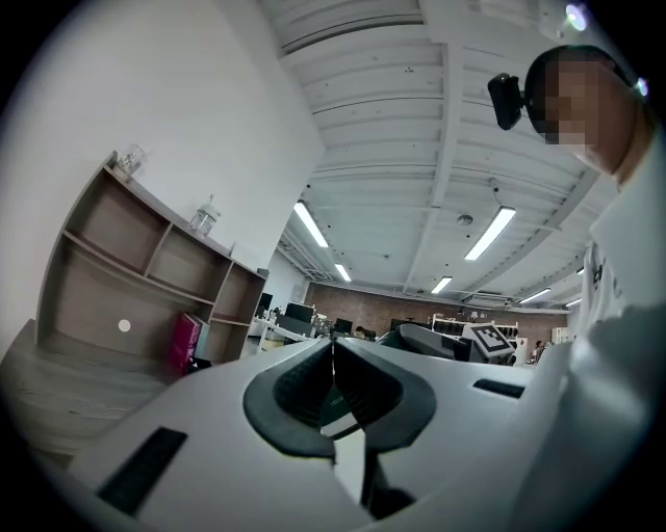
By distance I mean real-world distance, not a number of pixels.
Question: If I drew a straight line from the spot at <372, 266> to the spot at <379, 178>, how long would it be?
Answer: 2.74 m

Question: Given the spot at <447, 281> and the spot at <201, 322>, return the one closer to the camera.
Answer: The spot at <201, 322>

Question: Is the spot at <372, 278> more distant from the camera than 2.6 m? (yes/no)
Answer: Yes

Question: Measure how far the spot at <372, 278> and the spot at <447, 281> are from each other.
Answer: 2.34 m

